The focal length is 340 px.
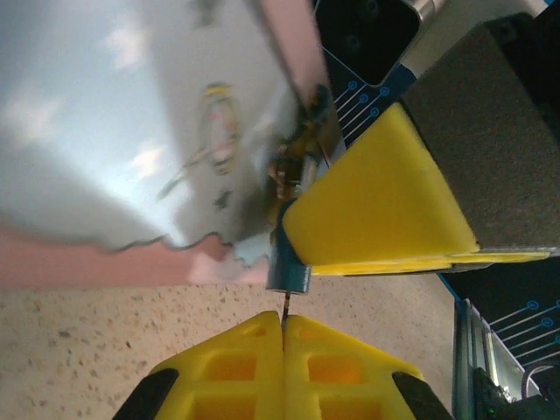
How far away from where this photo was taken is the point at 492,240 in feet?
0.210

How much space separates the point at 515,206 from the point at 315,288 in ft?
0.863

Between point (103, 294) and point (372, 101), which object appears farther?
point (372, 101)

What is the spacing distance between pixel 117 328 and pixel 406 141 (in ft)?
0.541

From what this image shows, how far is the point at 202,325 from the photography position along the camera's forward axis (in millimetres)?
206

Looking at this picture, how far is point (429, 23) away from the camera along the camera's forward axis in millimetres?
129

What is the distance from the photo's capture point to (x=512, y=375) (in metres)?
0.561

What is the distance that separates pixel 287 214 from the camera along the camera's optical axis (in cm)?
8.7

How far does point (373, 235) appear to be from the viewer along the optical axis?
2.88 inches

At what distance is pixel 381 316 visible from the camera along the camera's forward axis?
372 mm

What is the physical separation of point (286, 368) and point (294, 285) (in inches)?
1.23

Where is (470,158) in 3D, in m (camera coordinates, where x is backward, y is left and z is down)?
(-0.065, -0.037, -0.010)

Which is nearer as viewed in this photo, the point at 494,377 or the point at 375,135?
the point at 375,135

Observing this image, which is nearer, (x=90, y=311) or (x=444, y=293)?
(x=90, y=311)

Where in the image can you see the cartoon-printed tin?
(131,105)

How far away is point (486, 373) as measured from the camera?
47.3cm

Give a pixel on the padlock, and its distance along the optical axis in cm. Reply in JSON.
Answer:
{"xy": [289, 275], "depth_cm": 9.4}

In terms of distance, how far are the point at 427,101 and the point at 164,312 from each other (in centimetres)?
17.7

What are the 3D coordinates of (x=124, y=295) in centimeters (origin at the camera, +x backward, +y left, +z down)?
(-18.2, 8.4, 4.6)

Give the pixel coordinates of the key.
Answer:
(285, 306)
